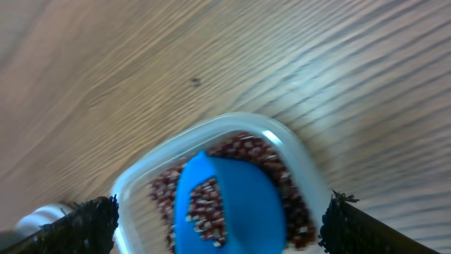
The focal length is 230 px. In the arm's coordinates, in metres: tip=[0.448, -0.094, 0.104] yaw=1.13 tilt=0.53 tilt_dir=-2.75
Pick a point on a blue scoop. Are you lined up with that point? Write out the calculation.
Blue scoop: at (254, 216)
Spot straight below the gripper: (263, 169)
Gap right in the image ≈ 0.001 m
Gap up in the image ≈ -0.023 m
Image right, in the arm's axes = (cos(yaw), sin(yaw)) = (cos(1.13), sin(1.13)) = (0.427, 0.904)
Image up, in the arm's axes = (-sin(yaw), cos(yaw)) = (-0.904, 0.427)
Move = gap right × image right + gap up × image up = 0.001 × (0.427, 0.904) + (-0.023) × (-0.904, 0.427) = (0.021, -0.009) m
Goal = tip + move = (0.448, -0.094) + (0.021, -0.009) = (0.469, -0.103) m
Length of the move = √(0.021² + (-0.009)²) = 0.023 m
Lined up (within 0.02 m)? 0.023 ≥ 0.02, so no
